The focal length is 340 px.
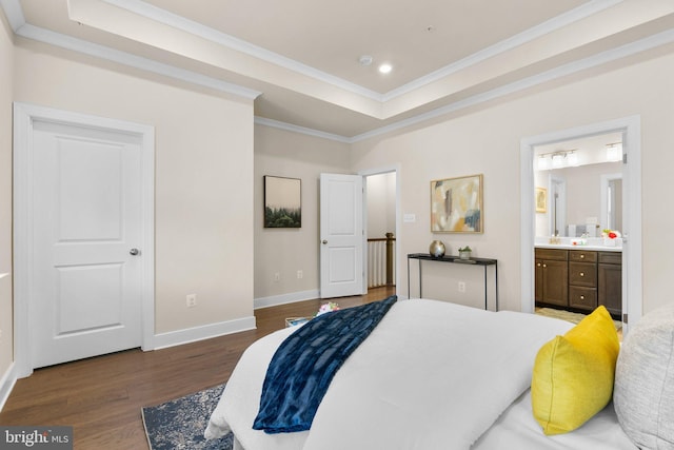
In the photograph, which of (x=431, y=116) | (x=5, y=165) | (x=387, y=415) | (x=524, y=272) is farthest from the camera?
(x=431, y=116)

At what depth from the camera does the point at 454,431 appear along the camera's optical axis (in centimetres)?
90

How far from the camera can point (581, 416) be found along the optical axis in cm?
93

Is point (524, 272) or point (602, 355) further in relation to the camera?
point (524, 272)

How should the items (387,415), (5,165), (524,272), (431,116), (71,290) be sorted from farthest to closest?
(431,116)
(524,272)
(71,290)
(5,165)
(387,415)

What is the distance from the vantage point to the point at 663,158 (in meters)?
2.72

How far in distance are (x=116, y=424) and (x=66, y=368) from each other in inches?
46.1

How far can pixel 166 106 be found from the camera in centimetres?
321

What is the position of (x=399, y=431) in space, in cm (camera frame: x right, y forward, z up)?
(18, 96, -58)

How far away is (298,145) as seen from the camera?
16.7 ft

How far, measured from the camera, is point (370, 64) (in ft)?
12.2

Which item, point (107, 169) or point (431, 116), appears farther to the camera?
point (431, 116)

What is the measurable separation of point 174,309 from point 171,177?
126 centimetres

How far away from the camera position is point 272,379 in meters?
1.37

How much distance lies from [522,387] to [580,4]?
315 centimetres

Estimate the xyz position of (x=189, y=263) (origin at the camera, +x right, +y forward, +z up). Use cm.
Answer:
(-146, 335, -38)

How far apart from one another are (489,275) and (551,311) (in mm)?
1290

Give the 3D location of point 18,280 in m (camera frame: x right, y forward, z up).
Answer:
(-2.39, 2.55, -0.42)

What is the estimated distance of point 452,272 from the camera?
168 inches

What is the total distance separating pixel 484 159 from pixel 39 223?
4.31m

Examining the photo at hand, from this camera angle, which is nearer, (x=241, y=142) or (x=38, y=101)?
(x=38, y=101)

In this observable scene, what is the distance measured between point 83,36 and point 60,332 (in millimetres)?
2401

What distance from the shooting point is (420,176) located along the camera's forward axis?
459 cm
